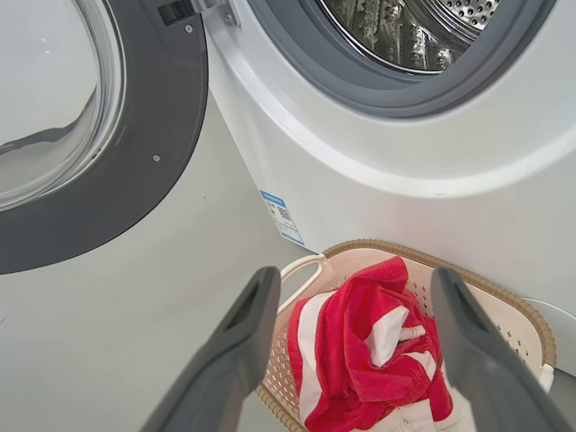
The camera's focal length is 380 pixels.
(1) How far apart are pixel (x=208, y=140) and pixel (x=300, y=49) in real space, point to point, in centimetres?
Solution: 84
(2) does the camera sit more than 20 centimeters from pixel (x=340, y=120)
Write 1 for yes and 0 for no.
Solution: 1
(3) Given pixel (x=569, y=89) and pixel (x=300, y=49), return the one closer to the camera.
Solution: pixel (x=569, y=89)
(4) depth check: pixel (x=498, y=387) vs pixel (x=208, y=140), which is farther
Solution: pixel (x=208, y=140)
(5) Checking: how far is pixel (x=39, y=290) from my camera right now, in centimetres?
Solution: 92
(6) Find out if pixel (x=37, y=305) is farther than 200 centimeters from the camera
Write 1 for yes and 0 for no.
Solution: 0
